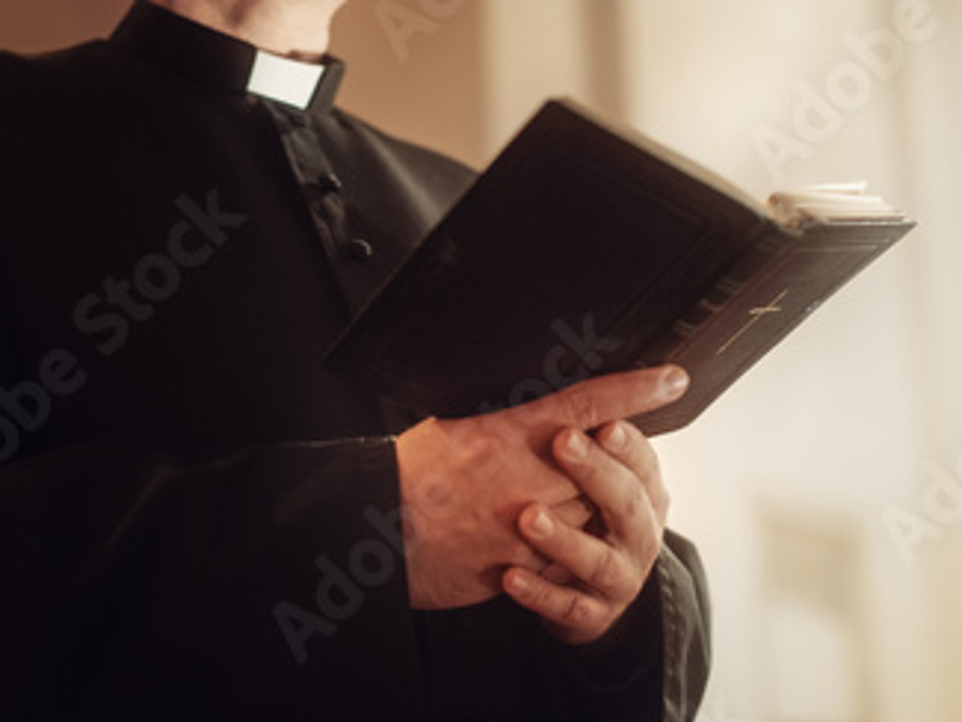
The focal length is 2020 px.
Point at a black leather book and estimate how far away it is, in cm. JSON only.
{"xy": [605, 273], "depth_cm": 86.8}
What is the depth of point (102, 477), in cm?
90.5
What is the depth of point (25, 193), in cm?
102.1
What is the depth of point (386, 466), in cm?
90.8
